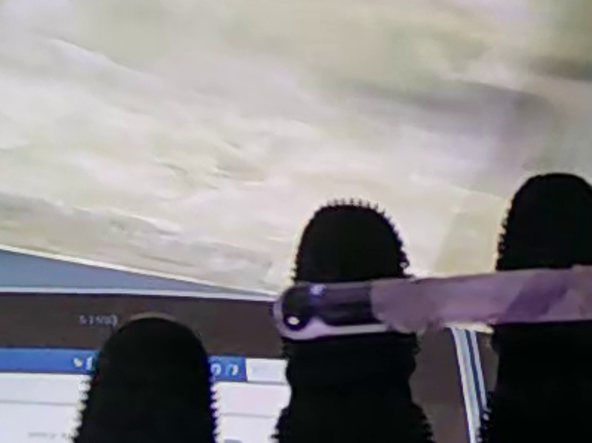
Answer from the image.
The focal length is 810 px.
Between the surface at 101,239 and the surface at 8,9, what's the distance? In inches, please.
~7.1 in
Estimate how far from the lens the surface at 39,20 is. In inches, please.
~7.1 in
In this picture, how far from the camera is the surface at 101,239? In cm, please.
~35.3 cm
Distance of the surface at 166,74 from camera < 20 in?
yep
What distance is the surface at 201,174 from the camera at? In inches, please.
~9.8 in
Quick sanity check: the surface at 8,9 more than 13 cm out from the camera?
yep
